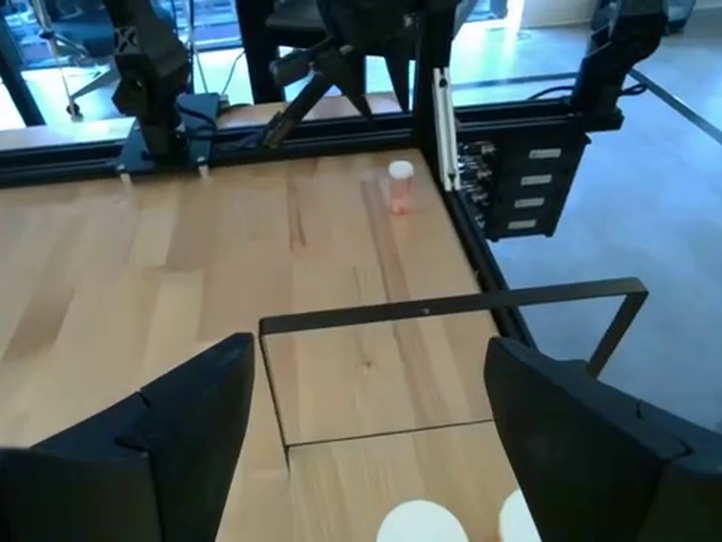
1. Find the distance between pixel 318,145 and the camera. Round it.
68 cm, roughly.
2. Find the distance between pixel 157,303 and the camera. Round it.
49 cm, roughly.
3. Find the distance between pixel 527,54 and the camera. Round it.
292 cm, roughly.
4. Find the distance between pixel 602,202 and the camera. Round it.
193 cm, roughly.
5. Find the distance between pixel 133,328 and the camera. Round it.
47 cm, roughly.
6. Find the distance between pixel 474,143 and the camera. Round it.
70 cm, roughly.
